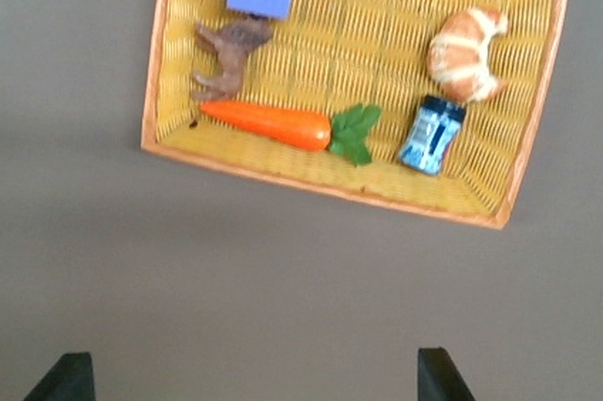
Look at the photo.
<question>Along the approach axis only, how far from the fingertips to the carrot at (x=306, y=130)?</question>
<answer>Around 42.6 cm.</answer>
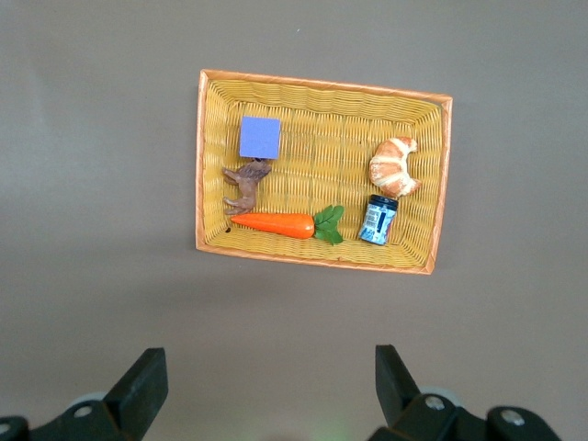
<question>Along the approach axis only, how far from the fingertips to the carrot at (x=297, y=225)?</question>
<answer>Around 43.7 cm.</answer>
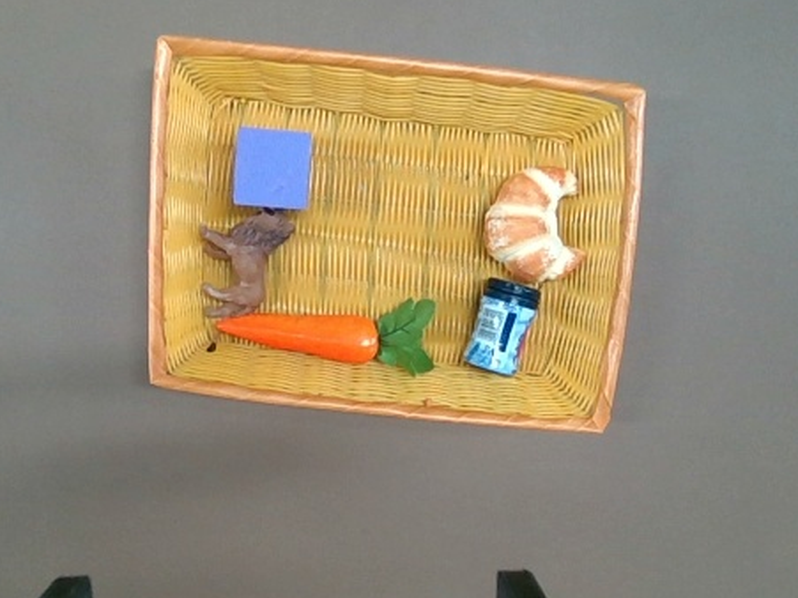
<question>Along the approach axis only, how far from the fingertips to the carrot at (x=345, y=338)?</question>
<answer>Around 43.5 cm.</answer>
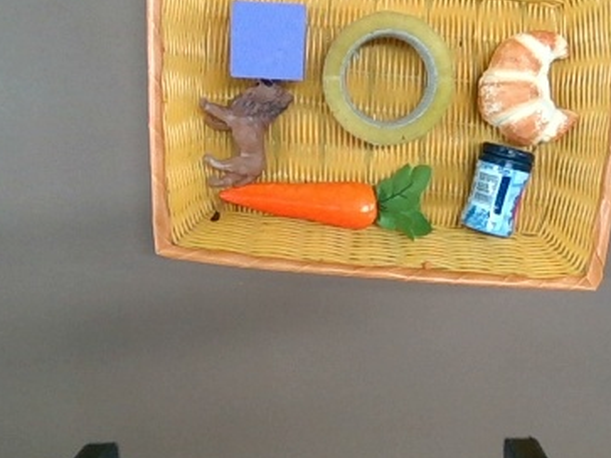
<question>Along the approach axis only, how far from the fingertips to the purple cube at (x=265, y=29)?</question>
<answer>Around 38.2 cm.</answer>
